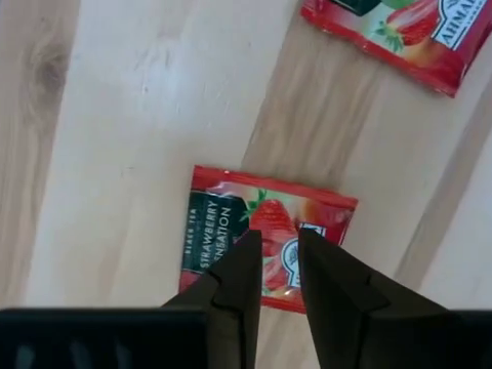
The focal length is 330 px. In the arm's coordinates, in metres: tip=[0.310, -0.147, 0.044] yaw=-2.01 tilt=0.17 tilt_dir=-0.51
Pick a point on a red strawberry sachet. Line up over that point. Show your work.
Red strawberry sachet: pixel (241, 201)
Where the gripper would land: (271, 209)
Gap right in the picture ≈ -0.014 m
Gap up in the picture ≈ 0.004 m
Picture right, in the arm's axes = (cos(yaw), sin(yaw)) = (cos(-2.01), sin(-2.01)) = (-0.425, -0.905)
Picture up, in the arm's axes = (-sin(yaw), cos(yaw)) = (0.905, -0.425)
Move = gap right × picture right + gap up × picture up = -0.014 × (-0.425, -0.905) + 0.004 × (0.905, -0.425) = (0.010, 0.011) m
Goal = tip + move = (0.310, -0.147) + (0.010, 0.011) = (0.320, -0.136) m
Distance to move = √(0.010² + 0.011²) = 0.015 m
Lined up before the move (within 0.02 m)? 0.015 < 0.02, so yes
